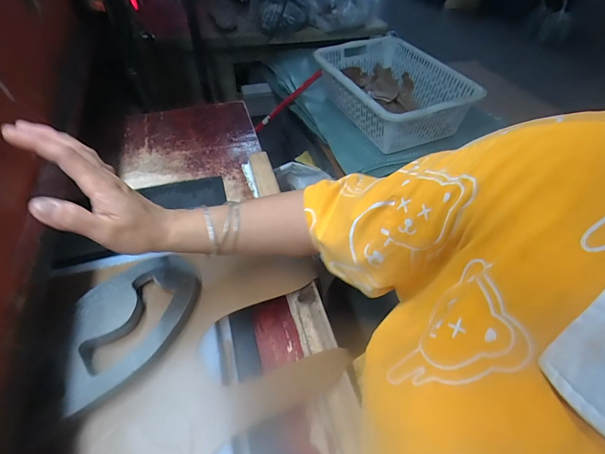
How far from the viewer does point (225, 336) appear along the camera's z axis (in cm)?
37.3

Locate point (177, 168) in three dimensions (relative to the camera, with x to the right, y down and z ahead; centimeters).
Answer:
(-23.3, -10.9, 62.5)

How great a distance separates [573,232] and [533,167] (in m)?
0.042

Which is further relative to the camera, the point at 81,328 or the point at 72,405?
the point at 81,328

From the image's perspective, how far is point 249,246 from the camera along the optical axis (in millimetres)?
348

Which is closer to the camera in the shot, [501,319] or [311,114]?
[501,319]

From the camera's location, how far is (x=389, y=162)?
3.293 ft

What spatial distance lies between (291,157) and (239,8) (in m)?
0.731

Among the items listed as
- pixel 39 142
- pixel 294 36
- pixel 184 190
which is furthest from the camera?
pixel 294 36

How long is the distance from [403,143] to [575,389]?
989 millimetres

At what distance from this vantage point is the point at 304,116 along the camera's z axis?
135.3 centimetres

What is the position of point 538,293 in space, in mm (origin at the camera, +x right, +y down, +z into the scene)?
(123, 35, 176)

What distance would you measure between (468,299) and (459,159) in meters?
0.098

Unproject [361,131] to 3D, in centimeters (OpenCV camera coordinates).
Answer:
(19.7, -31.8, 111.8)

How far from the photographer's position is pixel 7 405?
0.268 m

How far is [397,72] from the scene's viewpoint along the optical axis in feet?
4.411

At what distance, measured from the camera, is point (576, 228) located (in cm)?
16.8

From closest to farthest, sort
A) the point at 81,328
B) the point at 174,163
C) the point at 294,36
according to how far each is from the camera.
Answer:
the point at 81,328 < the point at 174,163 < the point at 294,36

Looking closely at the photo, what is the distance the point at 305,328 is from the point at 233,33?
1.593 meters

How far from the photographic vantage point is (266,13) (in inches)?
60.83

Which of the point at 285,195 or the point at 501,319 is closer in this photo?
the point at 501,319

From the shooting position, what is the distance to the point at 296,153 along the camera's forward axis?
1.513 metres

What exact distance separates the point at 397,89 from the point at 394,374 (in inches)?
48.08
